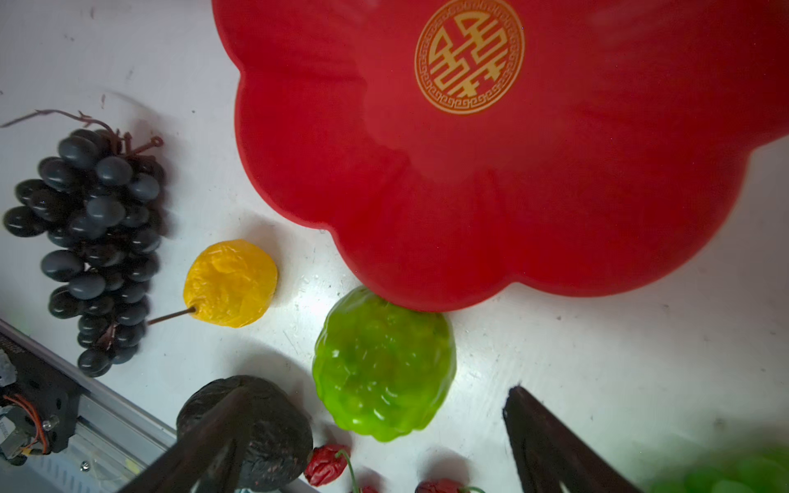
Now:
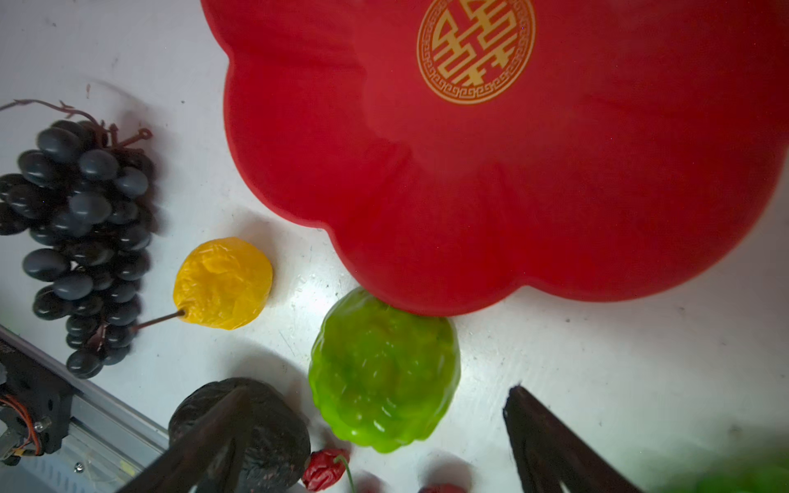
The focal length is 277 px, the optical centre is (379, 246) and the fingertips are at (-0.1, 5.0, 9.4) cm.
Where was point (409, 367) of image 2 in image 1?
[407, 359]
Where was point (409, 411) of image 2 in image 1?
[407, 400]
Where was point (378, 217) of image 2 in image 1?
[378, 220]
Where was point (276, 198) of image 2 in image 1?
[283, 201]
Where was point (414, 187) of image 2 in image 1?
[413, 191]
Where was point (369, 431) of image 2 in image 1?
[369, 420]
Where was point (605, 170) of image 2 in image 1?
[589, 175]
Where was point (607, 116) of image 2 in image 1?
[592, 126]
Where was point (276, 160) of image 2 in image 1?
[283, 166]
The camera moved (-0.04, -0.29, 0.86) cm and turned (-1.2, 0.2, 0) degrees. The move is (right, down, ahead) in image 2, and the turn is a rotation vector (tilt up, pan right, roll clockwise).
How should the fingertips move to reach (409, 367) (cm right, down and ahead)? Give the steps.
Match in image 1: (407, 359)
Lens distortion: small
Corrected for the turn = (407, 359) rotated by (1.2, -0.2, 0) degrees = (406, 352)
Shift in y = 352 - 367 = -15 px
Pixels from centre = 352 - 246 = 106 px
Depth = (focal length * move down - pixels from centre * move ahead) / shift = (277 * (-0.29) - 106 * 0.86) / (-15) = (-80.33 - 91.16) / (-15) = -171.49 / (-15) = 11.4 cm
Right of the camera ≈ 1.2 cm
Down from the camera ≈ 4.7 cm
Offset = (right, down, depth) - fingertips = (1.2, 4.7, 11.4) - (-0.1, 5.0, 9.4) = (1.3, -0.3, 2.0) cm
Between the fingers? no
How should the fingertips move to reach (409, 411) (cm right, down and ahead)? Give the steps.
Match in image 1: (407, 400)
Lens distortion: small
Corrected for the turn = (407, 400) rotated by (1.2, -0.2, 0) degrees = (406, 392)
Shift in y = 392 - 411 = -19 px
Pixels from centre = 392 - 246 = 146 px
Depth = (focal length * move down - pixels from centre * move ahead) / shift = (277 * (-0.29) - 146 * 0.86) / (-19) = (-80.33 - 125.56) / (-19) = -205.89 / (-19) = 10.8 cm
Right of the camera ≈ 1.2 cm
Down from the camera ≈ 6.1 cm
Offset = (right, down, depth) - fingertips = (1.2, 6.1, 10.8) - (-0.1, 5.0, 9.4) = (1.3, 1.1, 1.4) cm
Between the fingers? maybe
